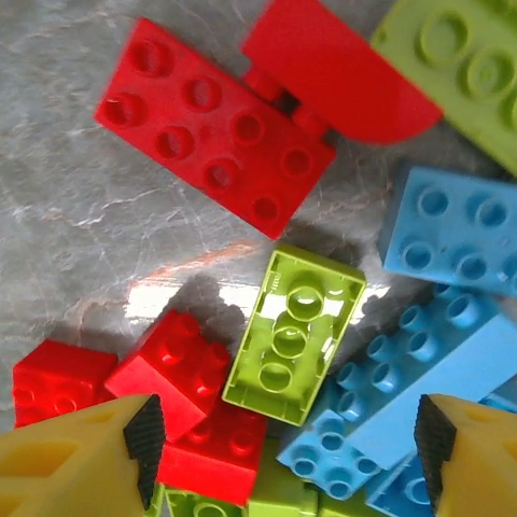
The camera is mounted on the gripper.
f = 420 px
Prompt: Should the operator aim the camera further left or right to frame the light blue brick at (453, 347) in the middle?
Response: Right

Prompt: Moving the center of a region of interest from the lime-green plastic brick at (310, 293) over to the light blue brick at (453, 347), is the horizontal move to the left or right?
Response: Right

